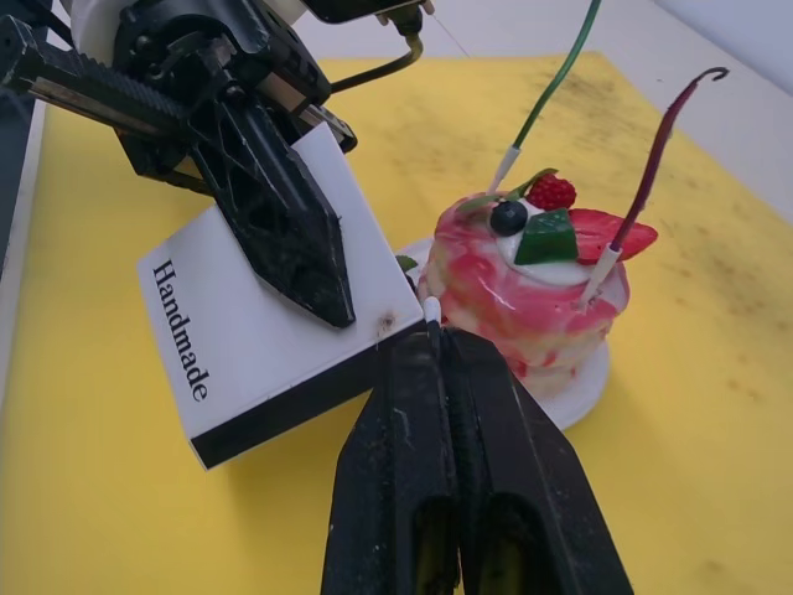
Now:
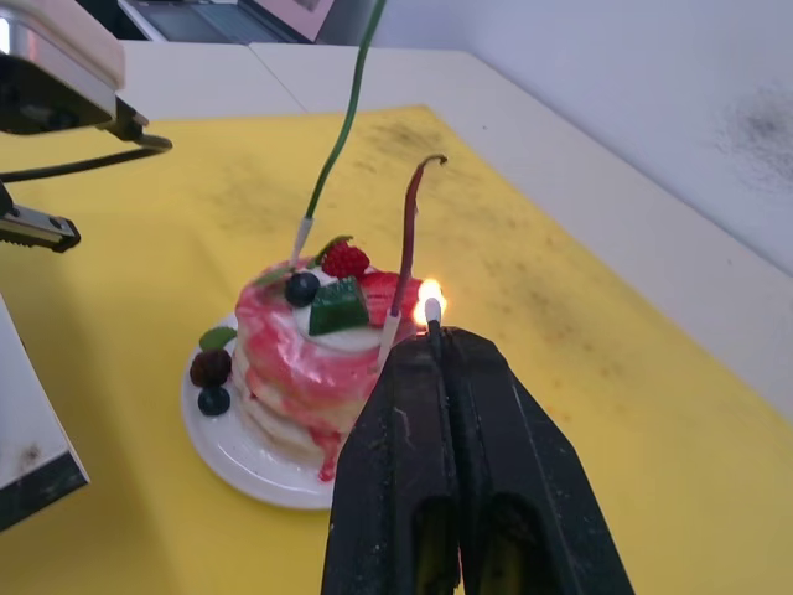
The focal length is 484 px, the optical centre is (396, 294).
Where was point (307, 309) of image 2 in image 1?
[516, 237]
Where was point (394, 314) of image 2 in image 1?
[614, 249]
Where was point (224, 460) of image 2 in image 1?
hidden
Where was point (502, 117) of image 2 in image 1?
[681, 68]
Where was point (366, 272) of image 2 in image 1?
[571, 207]
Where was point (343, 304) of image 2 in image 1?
[558, 234]
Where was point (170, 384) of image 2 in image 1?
hidden
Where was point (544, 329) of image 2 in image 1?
[728, 299]
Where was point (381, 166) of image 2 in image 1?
[549, 114]
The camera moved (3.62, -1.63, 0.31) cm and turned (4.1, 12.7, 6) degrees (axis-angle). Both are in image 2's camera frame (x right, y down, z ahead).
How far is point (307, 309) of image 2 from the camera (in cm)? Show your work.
In image 1: (516, 237)
Lens distortion: small
Without the rotation = (516, 237) rotated by (-4.1, -12.7, -6) degrees = (402, 267)
Disparity in x = 402 - 307 = 95 px
Pixels from centre = 402 - 396 = 6 px
Depth = (focal length · move right - pixels from centre · move ahead) / disparity = (484 · 3.62 - 6 · 0.31) / 95 = (1752.08 - 1.86) / 95 = 1750.22 / 95 = 18.4 cm
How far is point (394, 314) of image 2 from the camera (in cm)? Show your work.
In image 1: (614, 249)
Lens distortion: small
Without the rotation = (614, 249) rotated by (-4.1, -12.7, -6) degrees = (491, 270)
Disparity in x = 491 - 394 = 97 px
Pixels from centre = 491 - 396 = 95 px
Depth = (focal length · move right - pixels from centre · move ahead) / disparity = (484 · 3.62 - 95 · 0.31) / 97 = (1752.08 - 29.45) / 97 = 1722.63 / 97 = 17.8 cm
